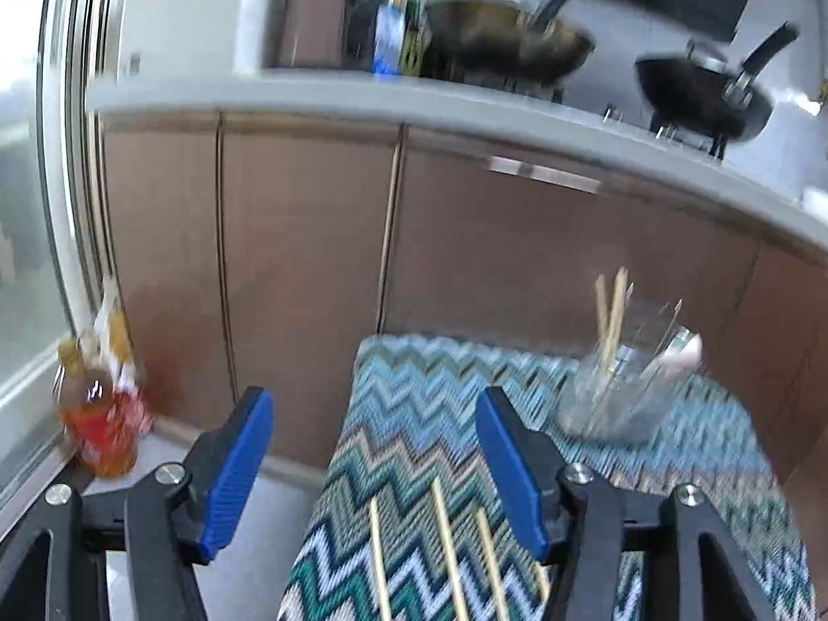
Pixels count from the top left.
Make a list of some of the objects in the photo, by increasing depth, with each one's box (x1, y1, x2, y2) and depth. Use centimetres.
- clear utensil holder: [555, 304, 696, 444], 37.0 cm
- wooden chopstick: [605, 267, 627, 370], 39.4 cm
- plastic oil bottle: [54, 339, 136, 477], 63.5 cm

